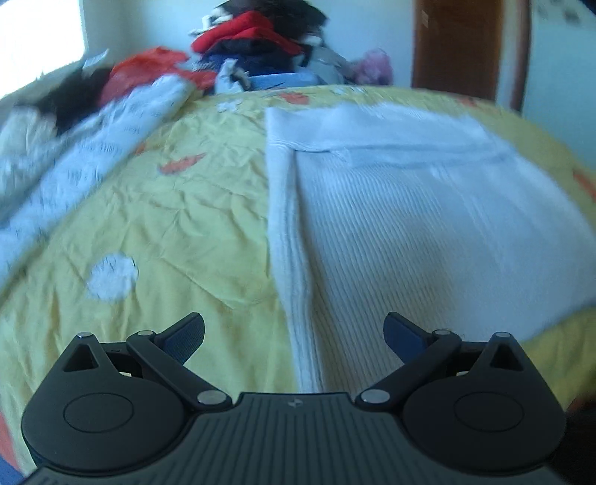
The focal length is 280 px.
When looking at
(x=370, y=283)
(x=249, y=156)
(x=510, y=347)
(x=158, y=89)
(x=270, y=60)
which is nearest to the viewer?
(x=510, y=347)

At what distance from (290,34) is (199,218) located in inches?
71.75

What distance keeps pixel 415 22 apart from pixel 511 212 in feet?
7.729

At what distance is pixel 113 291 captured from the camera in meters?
0.221

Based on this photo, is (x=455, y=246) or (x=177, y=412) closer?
(x=177, y=412)

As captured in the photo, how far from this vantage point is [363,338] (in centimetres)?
17.8

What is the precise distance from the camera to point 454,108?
59.3 centimetres

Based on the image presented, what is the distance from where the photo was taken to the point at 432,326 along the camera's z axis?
180mm

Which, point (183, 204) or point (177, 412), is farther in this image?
point (183, 204)

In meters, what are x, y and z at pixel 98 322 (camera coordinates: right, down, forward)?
(-0.172, 0.064, 0.195)

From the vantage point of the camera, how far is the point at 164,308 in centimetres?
21.0

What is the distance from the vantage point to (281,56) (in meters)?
1.445

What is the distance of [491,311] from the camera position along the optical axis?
0.180m

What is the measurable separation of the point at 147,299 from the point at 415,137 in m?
0.422

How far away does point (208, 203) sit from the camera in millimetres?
307

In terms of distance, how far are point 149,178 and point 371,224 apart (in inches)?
12.51

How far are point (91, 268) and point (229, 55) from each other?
164.0cm

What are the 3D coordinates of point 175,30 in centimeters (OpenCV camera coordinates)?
(-106.4, -195.6, 175.1)

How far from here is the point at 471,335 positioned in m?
0.169

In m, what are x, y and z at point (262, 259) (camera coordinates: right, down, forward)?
(-0.028, 0.009, 0.247)

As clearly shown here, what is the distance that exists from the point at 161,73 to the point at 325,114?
67.8 centimetres

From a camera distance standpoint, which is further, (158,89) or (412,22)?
(412,22)

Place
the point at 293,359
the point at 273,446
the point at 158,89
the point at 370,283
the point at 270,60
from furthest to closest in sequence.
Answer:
the point at 270,60, the point at 158,89, the point at 370,283, the point at 293,359, the point at 273,446
